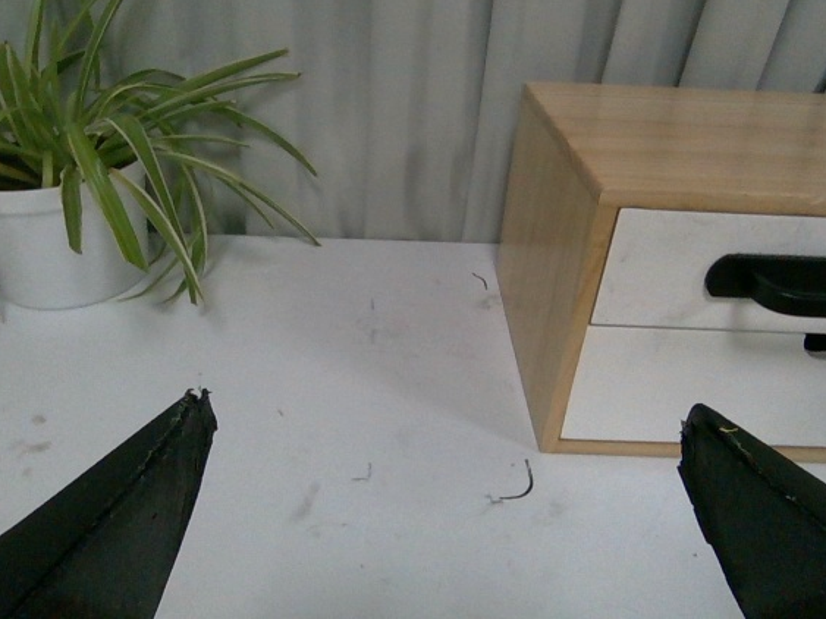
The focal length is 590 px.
need to line the fingers up with the drawer at (x=665, y=269), which way, left or right? right
What distance along the pointing axis separates the jaws from the drawer at (x=665, y=269)? I need it in centimetres. Digits only. 22.2
